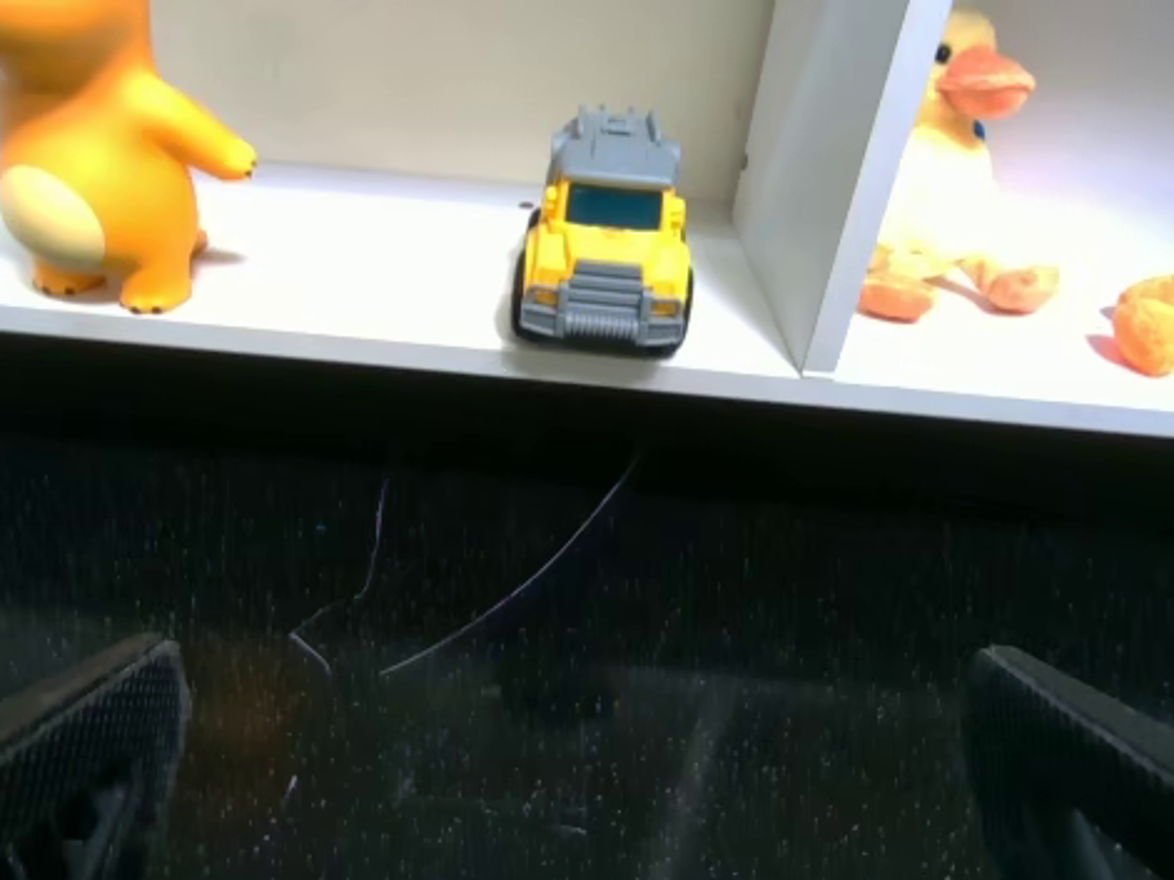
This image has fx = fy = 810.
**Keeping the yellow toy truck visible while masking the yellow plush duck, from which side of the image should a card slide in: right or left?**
right

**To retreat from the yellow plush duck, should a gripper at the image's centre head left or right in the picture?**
left

